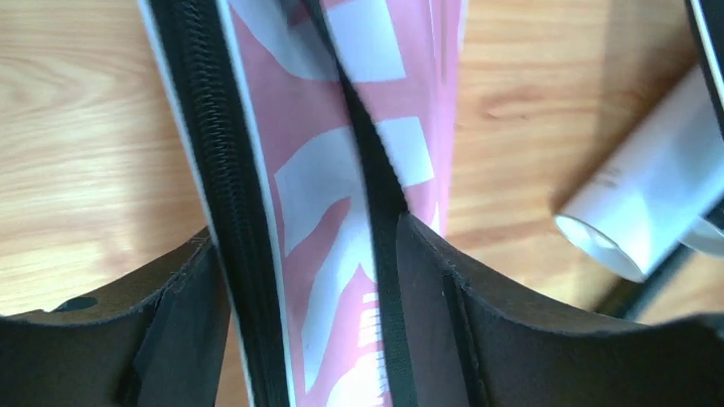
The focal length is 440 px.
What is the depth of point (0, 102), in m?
0.196
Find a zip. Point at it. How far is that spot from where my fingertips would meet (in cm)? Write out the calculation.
Where the fingertips would meet: at (318, 220), depth ~ 14.9 cm
Zip: at (197, 41), depth ~ 11.3 cm
Ahead = object depth - fingertip depth = 11.3 - 14.9 = -3.6 cm
Right of the fingertips ~ -3.1 cm
Down from the fingertips ~ -5.1 cm
Straight-line distance = sqrt(ahead**2 + right**2 + down**2) = sqrt((-3.6)**2 + (-3.1)**2 + (-5.1)**2) = 7.0 cm
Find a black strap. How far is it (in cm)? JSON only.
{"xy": [385, 194], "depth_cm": 16.0}
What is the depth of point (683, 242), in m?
0.356
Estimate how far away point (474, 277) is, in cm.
9.2
